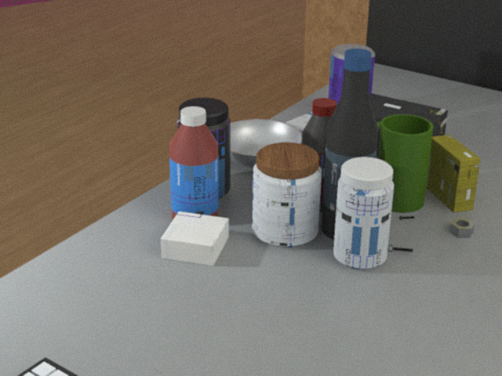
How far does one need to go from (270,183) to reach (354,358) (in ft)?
0.787

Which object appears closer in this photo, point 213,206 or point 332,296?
point 332,296

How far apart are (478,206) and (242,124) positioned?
36.5cm

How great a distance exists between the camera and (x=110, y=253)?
1053mm

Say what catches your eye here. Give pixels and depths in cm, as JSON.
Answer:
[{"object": "jar", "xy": [286, 194], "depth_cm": 102.9}]

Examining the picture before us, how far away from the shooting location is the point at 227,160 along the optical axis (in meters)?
1.153

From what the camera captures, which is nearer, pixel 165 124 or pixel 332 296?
pixel 332 296

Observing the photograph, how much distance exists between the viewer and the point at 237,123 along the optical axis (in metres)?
1.312

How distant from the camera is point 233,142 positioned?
4.271 feet

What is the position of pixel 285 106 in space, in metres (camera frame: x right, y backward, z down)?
(0.131, -3.422, -0.315)

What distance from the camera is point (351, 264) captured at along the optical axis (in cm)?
102.1

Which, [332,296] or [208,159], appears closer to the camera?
[332,296]

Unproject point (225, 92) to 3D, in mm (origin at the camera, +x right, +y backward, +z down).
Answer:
(-101, -3536, -379)

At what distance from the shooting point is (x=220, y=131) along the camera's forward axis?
3.686ft

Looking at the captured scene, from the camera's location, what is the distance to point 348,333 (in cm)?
92.2

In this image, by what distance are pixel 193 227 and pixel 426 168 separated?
0.311m

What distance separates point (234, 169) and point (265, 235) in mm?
209

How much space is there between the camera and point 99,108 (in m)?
3.378
